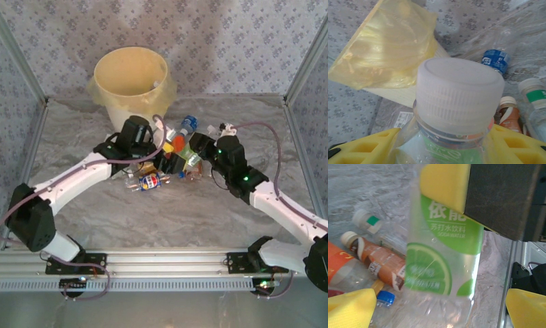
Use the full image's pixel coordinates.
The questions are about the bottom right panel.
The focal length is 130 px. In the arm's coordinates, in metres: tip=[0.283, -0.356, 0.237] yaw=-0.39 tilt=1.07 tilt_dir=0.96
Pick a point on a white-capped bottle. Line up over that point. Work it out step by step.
White-capped bottle: pixel (369, 220)
Spot straight below the gripper: (438, 297)
Gap right in the image ≈ -0.100 m
Gap up in the image ≈ 0.180 m
Image right, in the arm's axes = (cos(yaw), sin(yaw)) = (cos(-0.39), sin(-0.39)) = (0.925, -0.380)
Image up, in the arm's axes = (-sin(yaw), cos(yaw)) = (0.380, 0.925)
Move = gap right × image right + gap up × image up = -0.100 × (0.925, -0.380) + 0.180 × (0.380, 0.925) = (-0.024, 0.205) m
Goal = tip + move = (0.283, -0.356) + (-0.024, 0.205) = (0.259, -0.151) m
Distance to move = √((-0.024)² + 0.205²) = 0.206 m
Already lined up (within 0.02 m)? 0.206 ≥ 0.02, so no
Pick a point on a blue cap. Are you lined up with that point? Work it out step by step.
Blue cap: pixel (385, 298)
Spot straight below the gripper: (438, 297)
Gap right in the image ≈ -0.034 m
Gap up in the image ≈ 0.029 m
Image right, in the arm's axes = (cos(yaw), sin(yaw)) = (cos(-0.39), sin(-0.39)) = (0.925, -0.380)
Image up, in the arm's axes = (-sin(yaw), cos(yaw)) = (0.380, 0.925)
Move = gap right × image right + gap up × image up = -0.034 × (0.925, -0.380) + 0.029 × (0.380, 0.925) = (-0.020, 0.040) m
Goal = tip + move = (0.283, -0.356) + (-0.020, 0.040) = (0.263, -0.316) m
Distance to move = √((-0.020)² + 0.040²) = 0.045 m
Lined up (within 0.02 m)? 0.045 ≥ 0.02, so no
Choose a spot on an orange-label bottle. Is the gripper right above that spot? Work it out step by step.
Orange-label bottle: pixel (379, 263)
Spot straight below the gripper: (438, 297)
Gap right in the image ≈ -0.057 m
Gap up in the image ≈ 0.087 m
Image right, in the arm's axes = (cos(yaw), sin(yaw)) = (cos(-0.39), sin(-0.39)) = (0.925, -0.380)
Image up, in the arm's axes = (-sin(yaw), cos(yaw)) = (0.380, 0.925)
Move = gap right × image right + gap up × image up = -0.057 × (0.925, -0.380) + 0.087 × (0.380, 0.925) = (-0.020, 0.102) m
Goal = tip + move = (0.283, -0.356) + (-0.020, 0.102) = (0.263, -0.254) m
Distance to move = √((-0.020)² + 0.102²) = 0.104 m
Lined up (within 0.02 m)? 0.104 ≥ 0.02, so no
